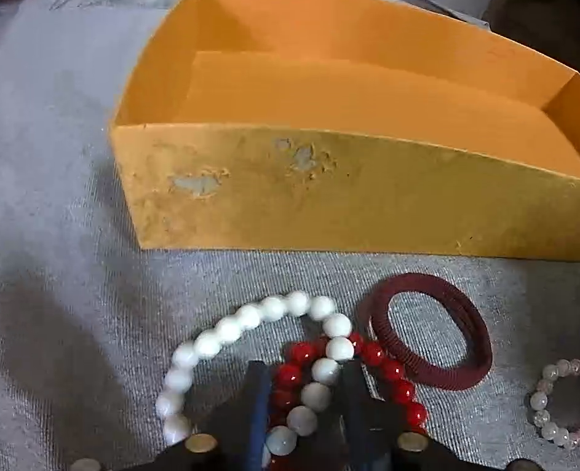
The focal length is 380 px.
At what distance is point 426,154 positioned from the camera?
0.119 metres

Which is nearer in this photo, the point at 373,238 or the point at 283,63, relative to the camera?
the point at 373,238

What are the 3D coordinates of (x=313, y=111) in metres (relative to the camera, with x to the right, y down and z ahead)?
(0.014, -0.078, 0.227)

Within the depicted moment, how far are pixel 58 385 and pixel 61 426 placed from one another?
1.6 centimetres

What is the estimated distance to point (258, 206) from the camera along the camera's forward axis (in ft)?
0.432

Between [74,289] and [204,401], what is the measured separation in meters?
0.072

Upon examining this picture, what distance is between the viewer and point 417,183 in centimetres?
13.0

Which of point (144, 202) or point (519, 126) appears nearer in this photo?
point (144, 202)

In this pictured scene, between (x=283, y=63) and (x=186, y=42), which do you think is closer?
(x=186, y=42)

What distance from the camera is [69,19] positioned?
0.303 m

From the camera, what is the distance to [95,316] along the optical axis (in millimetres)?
131

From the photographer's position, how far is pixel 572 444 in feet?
0.366

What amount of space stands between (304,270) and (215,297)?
0.124 ft

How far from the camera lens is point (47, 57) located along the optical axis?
10.26 inches

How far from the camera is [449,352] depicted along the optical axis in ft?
0.447

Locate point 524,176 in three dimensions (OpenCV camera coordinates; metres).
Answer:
(0.092, -0.026, 0.127)

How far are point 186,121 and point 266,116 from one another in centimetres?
4.7

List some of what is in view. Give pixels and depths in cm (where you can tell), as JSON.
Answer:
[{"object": "dark red hair band", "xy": [426, 338]}, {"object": "empty orange box", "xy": [361, 197], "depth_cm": 13.3}, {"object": "white bead bracelet", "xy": [238, 329]}, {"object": "red bead bracelet", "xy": [398, 388]}]
